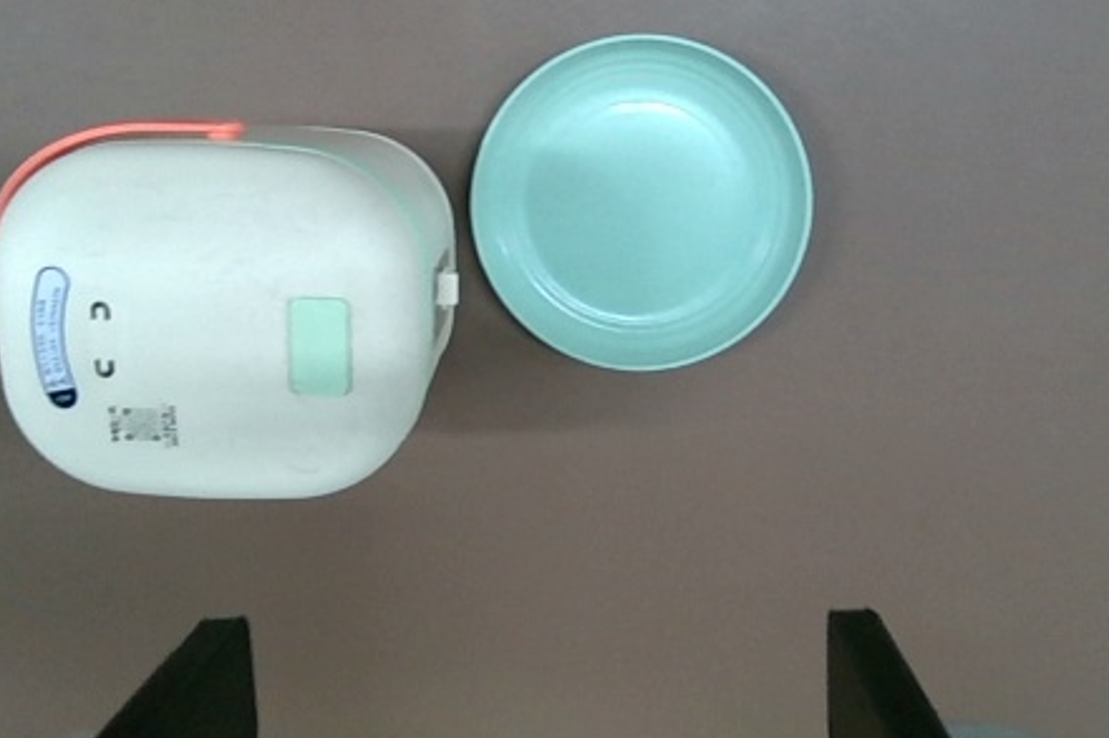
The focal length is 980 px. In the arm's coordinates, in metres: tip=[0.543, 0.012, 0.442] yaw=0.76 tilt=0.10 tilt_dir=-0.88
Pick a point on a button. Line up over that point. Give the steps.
Button: pixel (318, 346)
Spot straight below the gripper: (602, 194)
Error right in the image ~ -0.118 m
Error up in the image ~ -0.036 m
Image right, in the arm's axes = (cos(yaw), sin(yaw)) = (cos(0.76), sin(0.76)) = (0.725, 0.689)
Image up, in the arm's axes = (-sin(yaw), cos(yaw)) = (-0.689, 0.725)
Move = error right * image right + error up * image up = -0.118 * (0.725, 0.689) + (-0.036) * (-0.689, 0.725) = (-0.061, -0.107) m
Target = tip + move = (0.543, 0.012) + (-0.061, -0.107) = (0.482, -0.095) m
Distance to move = sqrt((-0.061)**2 + (-0.107)**2) = 0.123 m
Lined up before the move (within 0.02 m)? 0.123 >= 0.02, so no
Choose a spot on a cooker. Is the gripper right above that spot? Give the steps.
Cooker: pixel (225, 308)
Spot straight below the gripper: (602, 194)
Error right in the image ~ -0.156 m
Error up in the image ~ -0.017 m
Image right, in the arm's axes = (cos(yaw), sin(yaw)) = (cos(0.76), sin(0.76)) = (0.725, 0.689)
Image up, in the arm's axes = (-sin(yaw), cos(yaw)) = (-0.689, 0.725)
Move = error right * image right + error up * image up = -0.156 * (0.725, 0.689) + (-0.017) * (-0.689, 0.725) = (-0.101, -0.120) m
Target = tip + move = (0.543, 0.012) + (-0.101, -0.120) = (0.442, -0.108) m
Distance to move = sqrt((-0.101)**2 + (-0.120)**2) = 0.157 m
Lined up (within 0.02 m)? 0.157 >= 0.02, so no
